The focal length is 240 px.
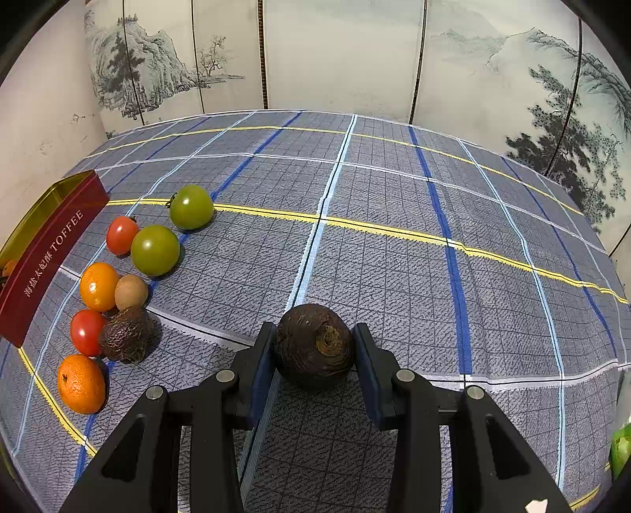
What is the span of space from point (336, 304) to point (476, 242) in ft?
0.465

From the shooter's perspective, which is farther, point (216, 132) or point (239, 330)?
point (216, 132)

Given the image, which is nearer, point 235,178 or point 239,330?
point 239,330

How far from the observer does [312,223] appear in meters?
0.185

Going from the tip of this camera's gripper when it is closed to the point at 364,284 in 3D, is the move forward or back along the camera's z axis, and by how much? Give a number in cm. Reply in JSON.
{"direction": "forward", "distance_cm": 2.1}

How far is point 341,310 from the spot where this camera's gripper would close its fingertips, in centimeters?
2.1

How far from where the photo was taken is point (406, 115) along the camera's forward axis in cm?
62.0

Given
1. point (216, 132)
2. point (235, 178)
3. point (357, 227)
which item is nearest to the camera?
point (357, 227)

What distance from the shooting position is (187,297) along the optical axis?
0.465 feet

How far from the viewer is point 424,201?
0.210m

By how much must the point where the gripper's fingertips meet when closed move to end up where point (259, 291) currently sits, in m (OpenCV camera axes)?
(-0.035, -0.022, 0.017)

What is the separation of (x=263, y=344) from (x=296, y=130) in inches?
13.25

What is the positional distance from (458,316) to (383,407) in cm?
9.8

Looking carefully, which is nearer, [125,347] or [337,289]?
[125,347]

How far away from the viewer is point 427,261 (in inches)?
6.38

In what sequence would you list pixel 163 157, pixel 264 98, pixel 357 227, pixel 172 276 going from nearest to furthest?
pixel 172 276 < pixel 357 227 < pixel 163 157 < pixel 264 98

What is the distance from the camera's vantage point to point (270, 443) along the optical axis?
91 mm

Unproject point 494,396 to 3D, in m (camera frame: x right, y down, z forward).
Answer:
(0.106, 0.075, 0.096)

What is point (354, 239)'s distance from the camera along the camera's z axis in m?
0.175

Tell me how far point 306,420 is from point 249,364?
0.148 feet

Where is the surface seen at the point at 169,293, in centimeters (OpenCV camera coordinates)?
(-9.7, 1.7, 14.3)

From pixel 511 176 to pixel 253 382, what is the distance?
0.458 metres

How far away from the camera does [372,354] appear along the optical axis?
90mm

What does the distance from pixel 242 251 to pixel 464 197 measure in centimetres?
23.3

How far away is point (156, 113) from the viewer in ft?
3.124

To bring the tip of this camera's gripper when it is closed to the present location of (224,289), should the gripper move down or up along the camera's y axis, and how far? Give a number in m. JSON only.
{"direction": "up", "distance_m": 0.023}

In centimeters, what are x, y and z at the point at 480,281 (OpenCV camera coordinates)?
(12.5, 1.0, 15.0)
